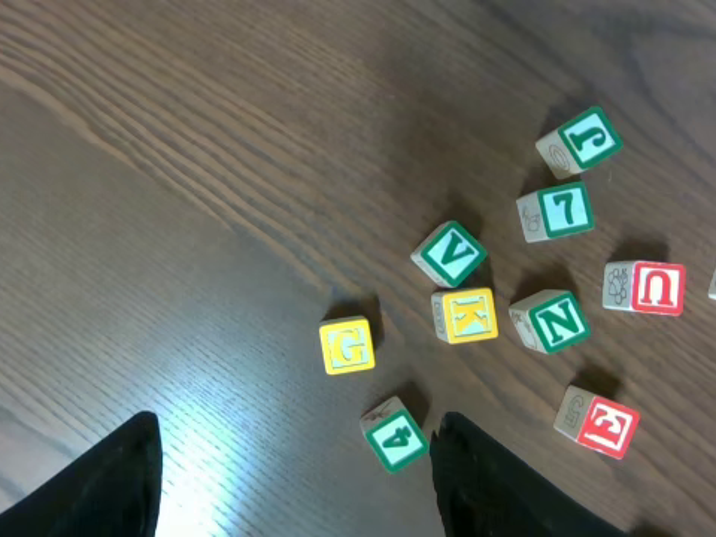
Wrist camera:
Query: How long is a straight line from the fingertips to the yellow cube at (346, 351)?
Result: From the fingertips, the distance to the yellow cube at (346, 351) comes to 202 mm.
